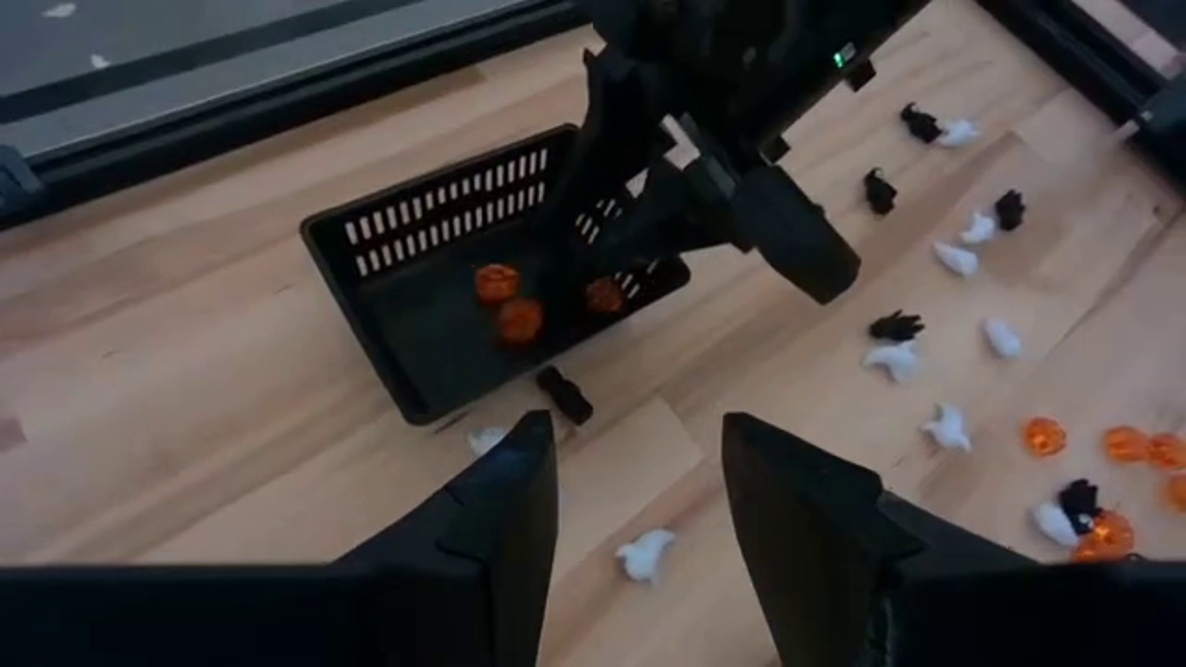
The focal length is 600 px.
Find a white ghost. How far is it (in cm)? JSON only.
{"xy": [640, 554], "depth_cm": 28.6}
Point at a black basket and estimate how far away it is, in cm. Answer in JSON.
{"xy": [401, 243], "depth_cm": 31.6}
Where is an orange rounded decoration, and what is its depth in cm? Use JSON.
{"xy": [1044, 432], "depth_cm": 37.4}
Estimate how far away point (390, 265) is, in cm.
32.2
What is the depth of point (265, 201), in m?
0.331
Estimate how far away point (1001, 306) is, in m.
0.420
